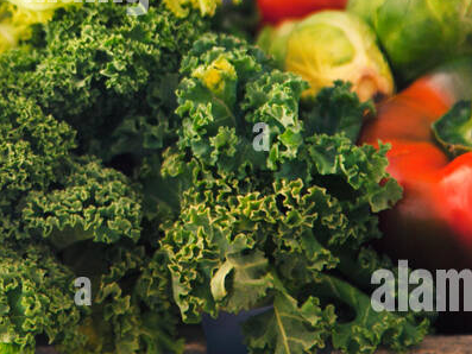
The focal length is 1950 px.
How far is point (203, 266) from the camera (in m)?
0.548
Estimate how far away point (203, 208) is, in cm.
55.1
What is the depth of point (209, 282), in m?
0.548
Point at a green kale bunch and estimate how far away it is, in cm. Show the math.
Position in the image: (277, 209)
Edge pixels: (208, 35), (347, 352)
Size in the image = √((347 - 208)² + (352 - 35)²) = 346 px
True size ≈ 9.9 cm
Depth = focal length × true size / size in the image = 1950 × 9.9 / 346 = 55.8 cm
